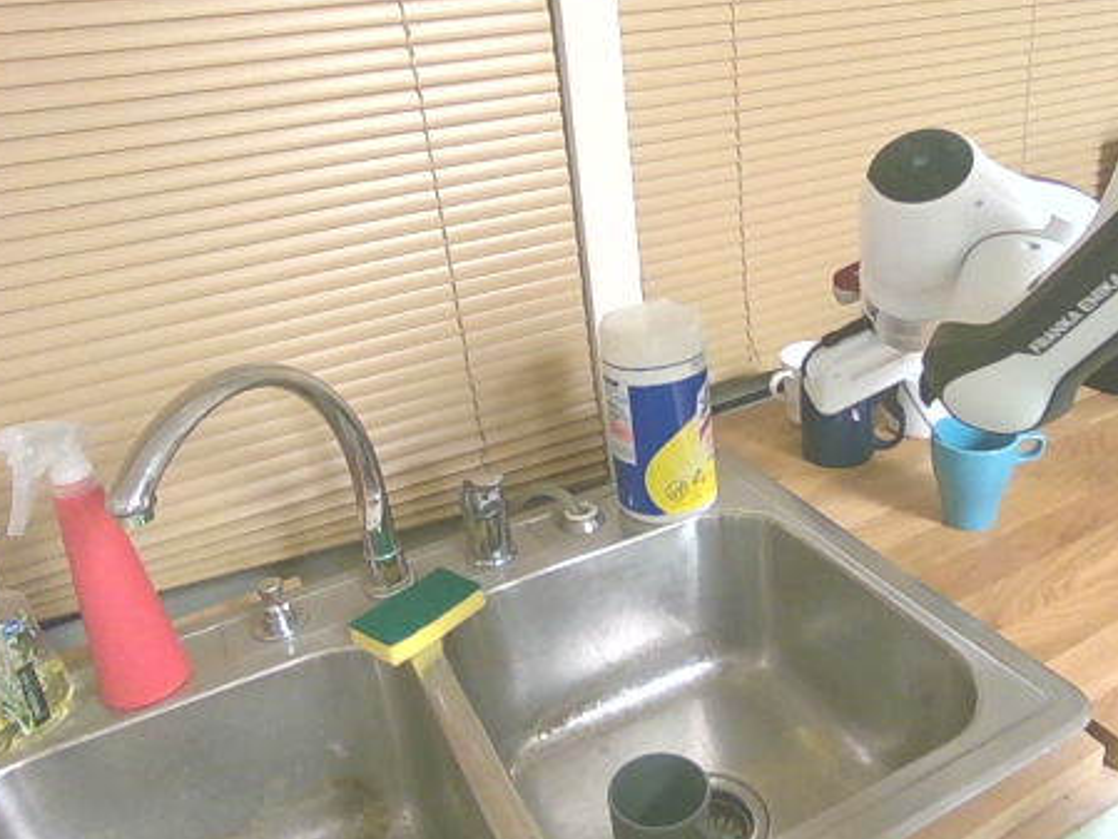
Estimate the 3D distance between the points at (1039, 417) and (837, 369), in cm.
19.8
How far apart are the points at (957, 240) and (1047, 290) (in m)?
0.117
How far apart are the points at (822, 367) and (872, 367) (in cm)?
4.9
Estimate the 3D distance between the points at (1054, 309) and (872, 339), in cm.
24.5
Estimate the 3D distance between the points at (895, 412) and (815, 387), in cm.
13.2
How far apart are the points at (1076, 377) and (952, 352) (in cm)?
7.7
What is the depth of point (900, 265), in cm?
69.5
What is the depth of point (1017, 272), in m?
0.642
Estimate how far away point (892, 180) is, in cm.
66.1
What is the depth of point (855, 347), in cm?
80.3
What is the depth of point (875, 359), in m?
0.814
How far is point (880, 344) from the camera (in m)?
0.802
